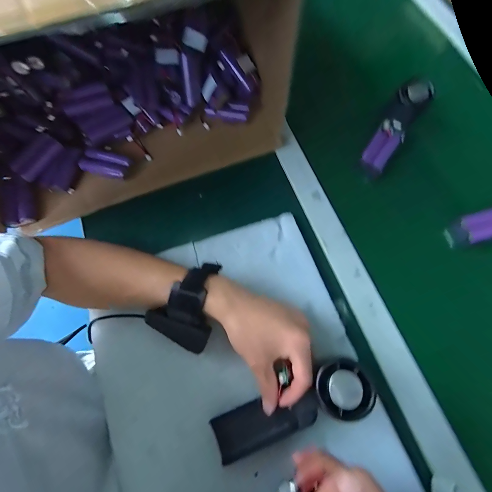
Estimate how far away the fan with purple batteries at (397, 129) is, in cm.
42.1
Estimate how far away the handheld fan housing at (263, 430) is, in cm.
26.8
